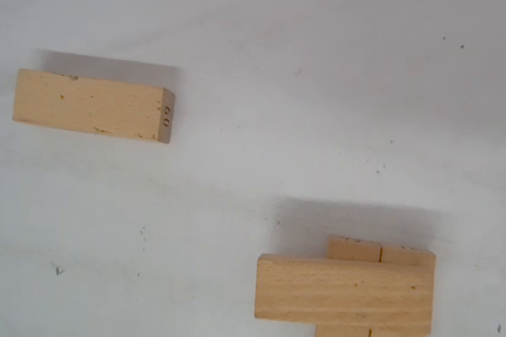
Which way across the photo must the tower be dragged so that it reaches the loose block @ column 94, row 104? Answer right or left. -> left
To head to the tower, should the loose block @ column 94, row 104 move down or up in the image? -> down
